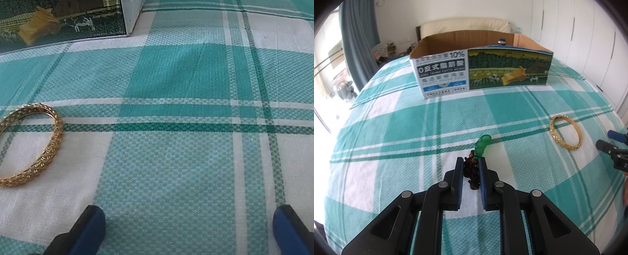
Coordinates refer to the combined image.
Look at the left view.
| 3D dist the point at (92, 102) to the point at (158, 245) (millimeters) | 108 |
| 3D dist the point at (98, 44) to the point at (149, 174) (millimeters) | 154 |
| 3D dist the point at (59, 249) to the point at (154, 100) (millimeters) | 116 |
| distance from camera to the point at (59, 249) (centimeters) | 7.7 |
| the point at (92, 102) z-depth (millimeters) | 174 |
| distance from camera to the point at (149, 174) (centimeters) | 13.4 |
